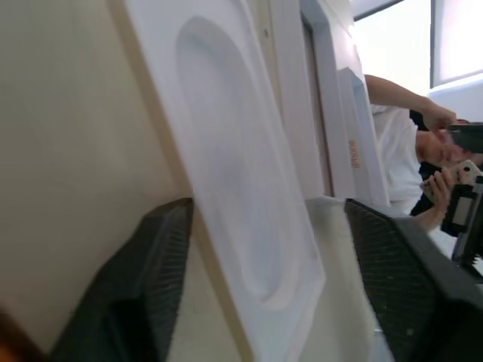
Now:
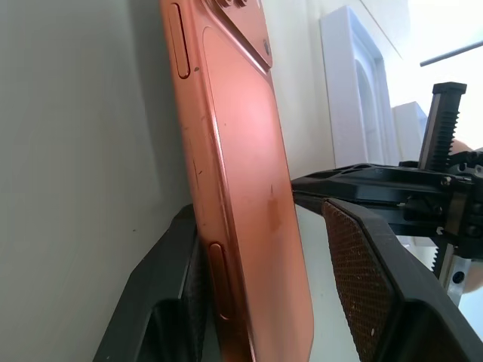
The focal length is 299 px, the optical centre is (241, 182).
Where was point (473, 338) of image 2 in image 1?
on the gripper
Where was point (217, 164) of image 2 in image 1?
moved
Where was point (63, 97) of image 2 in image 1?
out of view
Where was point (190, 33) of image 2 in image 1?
out of view
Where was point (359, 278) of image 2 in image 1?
on the gripper
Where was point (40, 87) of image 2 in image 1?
out of view
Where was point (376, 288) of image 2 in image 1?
on the gripper
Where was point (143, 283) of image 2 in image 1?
on the gripper
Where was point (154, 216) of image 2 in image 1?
moved
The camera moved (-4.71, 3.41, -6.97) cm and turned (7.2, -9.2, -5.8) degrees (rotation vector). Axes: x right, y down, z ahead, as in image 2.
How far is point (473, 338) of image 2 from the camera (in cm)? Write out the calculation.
In image 1: it moves with the camera, so can't triangulate
Depth by eye: about 5.2 cm
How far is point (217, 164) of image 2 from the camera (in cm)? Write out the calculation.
In image 1: it moved, so can't triangulate
Depth by eye: about 7.4 cm
